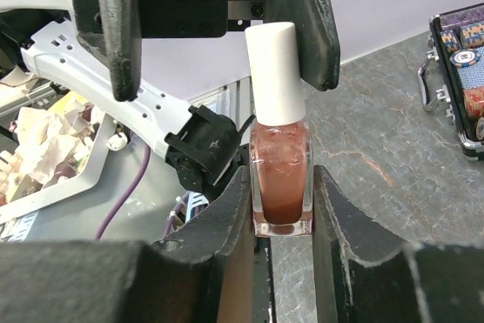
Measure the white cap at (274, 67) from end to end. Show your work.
Actual span ≈ 3.1 cm
Endpoints: (269, 24), (282, 125)
Span in pixels = sqrt((282 - 269)^2 + (125 - 24)^2) = 102 px
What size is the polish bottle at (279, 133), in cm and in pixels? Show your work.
Actual span ≈ 6.7 cm
Endpoints: (275, 23), (284, 235)
Span in pixels = sqrt((284 - 275)^2 + (235 - 23)^2) = 212 px
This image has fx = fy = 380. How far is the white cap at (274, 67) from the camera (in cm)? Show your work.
Distance from the camera = focal length * actual span / span in pixels = 380 * 3.1 / 102 = 11.5 cm
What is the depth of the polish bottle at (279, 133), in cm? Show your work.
Distance from the camera = focal length * actual span / span in pixels = 380 * 6.7 / 212 = 12.0 cm
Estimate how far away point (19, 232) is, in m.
0.69
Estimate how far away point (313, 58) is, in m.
0.11
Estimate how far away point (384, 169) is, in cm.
48.9
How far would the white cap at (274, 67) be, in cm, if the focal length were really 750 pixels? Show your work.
Distance from the camera = focal length * actual span / span in pixels = 750 * 3.1 / 102 = 22.8 cm
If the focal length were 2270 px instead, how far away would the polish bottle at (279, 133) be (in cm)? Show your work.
Distance from the camera = focal length * actual span / span in pixels = 2270 * 6.7 / 212 = 71.7 cm
